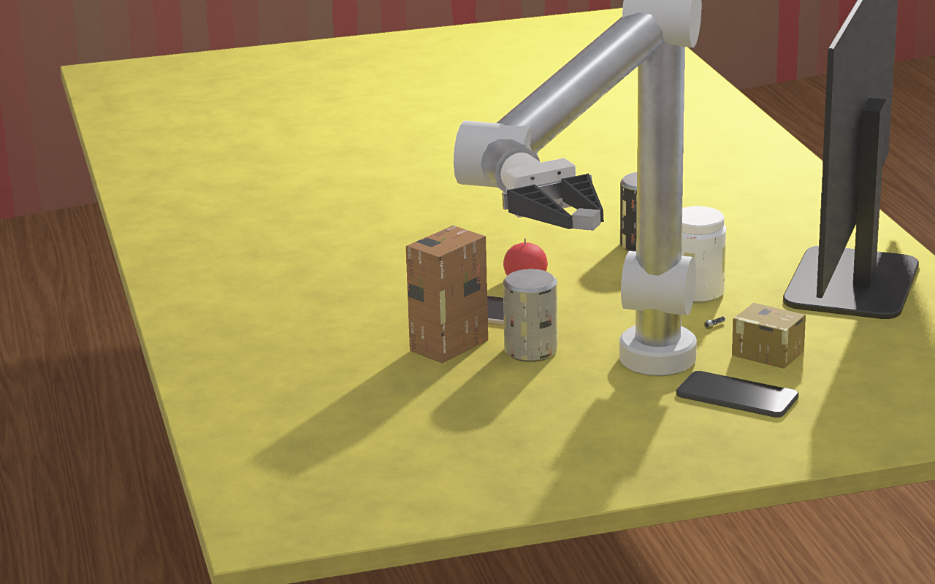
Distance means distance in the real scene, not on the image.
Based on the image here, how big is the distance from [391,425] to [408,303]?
9.08 inches

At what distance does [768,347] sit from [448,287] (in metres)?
0.441

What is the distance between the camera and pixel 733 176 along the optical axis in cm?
356.5

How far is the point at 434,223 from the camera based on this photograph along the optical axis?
3.410 meters

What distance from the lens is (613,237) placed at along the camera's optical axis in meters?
3.341

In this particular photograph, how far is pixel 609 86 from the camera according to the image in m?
2.696

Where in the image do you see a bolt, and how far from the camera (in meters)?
(714, 322), 3.033 meters

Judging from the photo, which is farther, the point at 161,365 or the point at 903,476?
the point at 161,365

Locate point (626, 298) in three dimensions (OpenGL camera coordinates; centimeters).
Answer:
(21.2, -0.8, -287.9)

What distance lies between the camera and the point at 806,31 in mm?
6745

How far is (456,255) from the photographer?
114.72 inches

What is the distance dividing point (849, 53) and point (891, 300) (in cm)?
40.8

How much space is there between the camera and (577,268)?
3.237m

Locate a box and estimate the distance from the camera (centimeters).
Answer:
(447,293), 292.1 centimeters

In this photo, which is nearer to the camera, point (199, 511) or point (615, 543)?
point (199, 511)

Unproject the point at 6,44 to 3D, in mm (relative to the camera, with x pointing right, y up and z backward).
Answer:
(-1224, 656, -5714)

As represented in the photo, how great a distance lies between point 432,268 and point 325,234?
0.512 metres

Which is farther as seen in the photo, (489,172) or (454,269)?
(454,269)

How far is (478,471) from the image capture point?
2674mm
